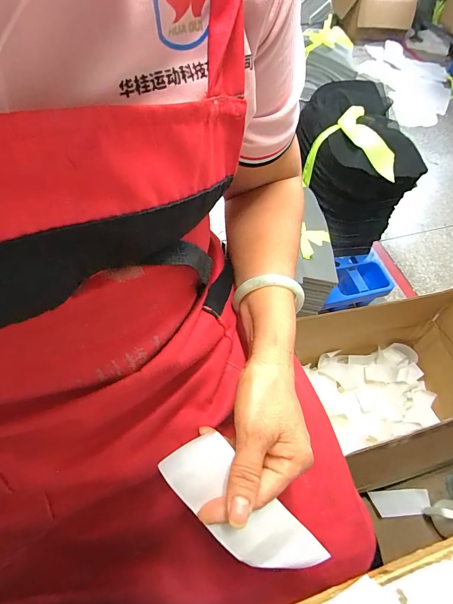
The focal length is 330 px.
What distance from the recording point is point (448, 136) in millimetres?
1839

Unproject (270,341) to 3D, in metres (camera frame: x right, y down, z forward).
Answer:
(0.036, 0.033, 0.273)

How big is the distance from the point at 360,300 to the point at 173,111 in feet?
3.794

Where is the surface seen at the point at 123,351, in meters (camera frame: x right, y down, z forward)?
(-0.074, 0.036, 0.233)

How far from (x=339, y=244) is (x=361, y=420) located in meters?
0.561

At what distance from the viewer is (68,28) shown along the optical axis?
0.132 meters

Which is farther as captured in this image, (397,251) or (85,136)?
(397,251)

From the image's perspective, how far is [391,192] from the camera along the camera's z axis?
0.959 m

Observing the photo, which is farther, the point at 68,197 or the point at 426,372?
the point at 426,372

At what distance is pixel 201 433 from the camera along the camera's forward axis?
27.3cm

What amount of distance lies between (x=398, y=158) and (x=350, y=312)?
446 millimetres

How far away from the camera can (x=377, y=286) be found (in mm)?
1153

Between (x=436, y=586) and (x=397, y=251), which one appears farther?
(x=397, y=251)

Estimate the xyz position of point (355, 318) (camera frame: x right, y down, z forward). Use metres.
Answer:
(0.395, 0.051, 1.001)

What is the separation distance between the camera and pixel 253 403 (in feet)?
0.789

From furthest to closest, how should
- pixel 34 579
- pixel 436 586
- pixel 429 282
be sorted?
pixel 429 282 > pixel 34 579 > pixel 436 586

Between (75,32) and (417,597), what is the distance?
0.381m

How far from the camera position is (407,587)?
0.228 meters

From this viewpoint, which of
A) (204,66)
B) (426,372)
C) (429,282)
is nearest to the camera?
(204,66)

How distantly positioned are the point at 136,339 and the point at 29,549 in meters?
0.195

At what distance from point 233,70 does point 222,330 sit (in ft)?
0.661

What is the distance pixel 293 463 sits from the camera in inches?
9.23

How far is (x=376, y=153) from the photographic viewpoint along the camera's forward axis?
0.896 m
